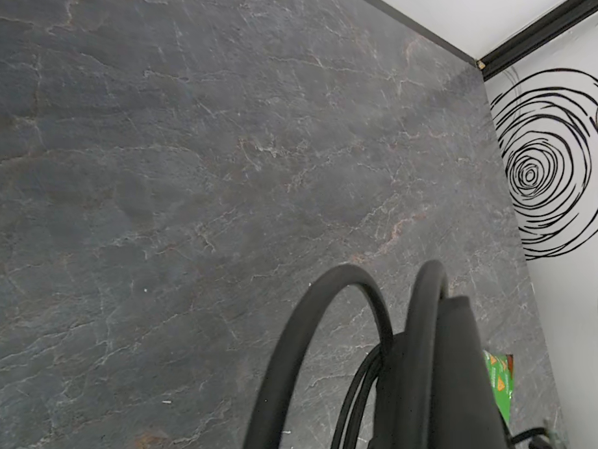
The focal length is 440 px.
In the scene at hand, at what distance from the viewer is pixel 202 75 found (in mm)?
413

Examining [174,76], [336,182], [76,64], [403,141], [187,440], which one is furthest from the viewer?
[403,141]

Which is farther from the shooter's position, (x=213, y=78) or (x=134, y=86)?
(x=213, y=78)

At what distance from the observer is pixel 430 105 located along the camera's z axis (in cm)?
63.3

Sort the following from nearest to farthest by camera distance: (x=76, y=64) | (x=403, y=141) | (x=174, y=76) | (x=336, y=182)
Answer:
(x=76, y=64) → (x=174, y=76) → (x=336, y=182) → (x=403, y=141)

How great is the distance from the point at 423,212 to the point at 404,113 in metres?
0.130

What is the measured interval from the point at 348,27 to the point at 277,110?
0.185 metres

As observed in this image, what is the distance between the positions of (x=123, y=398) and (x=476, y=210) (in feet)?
1.707

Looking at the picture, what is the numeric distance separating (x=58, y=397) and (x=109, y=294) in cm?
6.4

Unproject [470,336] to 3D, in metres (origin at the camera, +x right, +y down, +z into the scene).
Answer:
(0.040, 0.024, 0.093)

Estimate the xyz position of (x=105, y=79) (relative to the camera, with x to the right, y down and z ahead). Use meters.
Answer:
(-0.128, -0.091, 0.363)

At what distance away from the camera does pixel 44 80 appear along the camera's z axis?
33.9 cm

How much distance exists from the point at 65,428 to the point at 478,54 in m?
0.811

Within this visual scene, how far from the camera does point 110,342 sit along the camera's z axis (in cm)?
30.4

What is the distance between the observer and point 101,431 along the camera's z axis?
0.933 feet

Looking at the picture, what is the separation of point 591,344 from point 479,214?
1.001 feet

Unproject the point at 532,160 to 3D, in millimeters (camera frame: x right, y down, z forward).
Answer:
(433, -115, 753)

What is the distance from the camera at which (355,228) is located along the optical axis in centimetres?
46.4

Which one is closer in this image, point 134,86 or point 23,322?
point 23,322

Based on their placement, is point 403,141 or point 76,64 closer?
point 76,64

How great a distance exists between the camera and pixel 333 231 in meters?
0.443

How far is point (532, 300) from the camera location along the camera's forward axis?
0.662 m

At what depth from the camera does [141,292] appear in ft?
1.065
